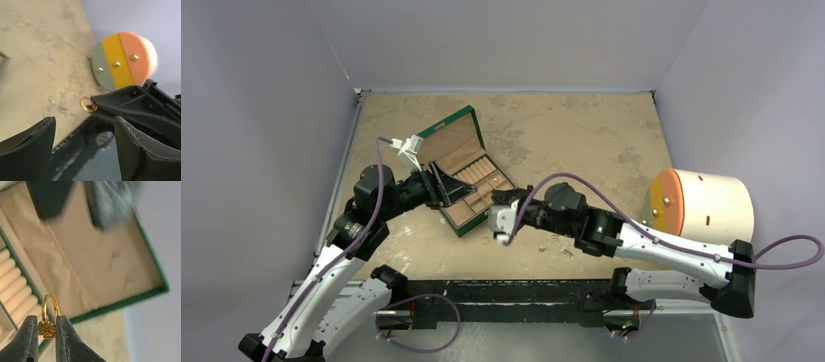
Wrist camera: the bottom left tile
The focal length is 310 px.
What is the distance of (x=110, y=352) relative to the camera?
0.688 m

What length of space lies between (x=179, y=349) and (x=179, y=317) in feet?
0.236

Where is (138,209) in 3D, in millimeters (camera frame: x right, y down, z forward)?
(123, -160, 837)

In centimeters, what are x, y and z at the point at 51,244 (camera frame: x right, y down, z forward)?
(-5.8, -3.8, 44.3)

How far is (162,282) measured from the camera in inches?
16.91

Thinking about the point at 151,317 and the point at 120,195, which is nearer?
the point at 120,195

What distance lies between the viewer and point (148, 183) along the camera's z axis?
0.836 m

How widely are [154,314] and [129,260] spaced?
1.182 ft

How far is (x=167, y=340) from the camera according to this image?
0.736 m

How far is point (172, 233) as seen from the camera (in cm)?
77.6

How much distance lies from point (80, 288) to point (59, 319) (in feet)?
1.085

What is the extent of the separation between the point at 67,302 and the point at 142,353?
1.187 feet

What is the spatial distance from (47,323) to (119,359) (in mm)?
617

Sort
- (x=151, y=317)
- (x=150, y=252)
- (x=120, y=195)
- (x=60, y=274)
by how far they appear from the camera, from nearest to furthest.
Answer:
(x=120, y=195), (x=150, y=252), (x=60, y=274), (x=151, y=317)

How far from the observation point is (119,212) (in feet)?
0.395

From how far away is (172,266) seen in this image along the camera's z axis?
0.760 metres

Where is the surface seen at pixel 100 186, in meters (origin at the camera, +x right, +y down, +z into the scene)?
(0.003, -0.030, 0.113)

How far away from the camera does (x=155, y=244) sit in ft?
2.604

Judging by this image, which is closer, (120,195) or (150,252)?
(120,195)

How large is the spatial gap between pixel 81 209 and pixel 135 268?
0.111 m

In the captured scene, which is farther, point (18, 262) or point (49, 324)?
point (18, 262)

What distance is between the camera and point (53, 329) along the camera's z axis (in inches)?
4.79

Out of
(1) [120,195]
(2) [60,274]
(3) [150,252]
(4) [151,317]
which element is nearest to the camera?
(1) [120,195]
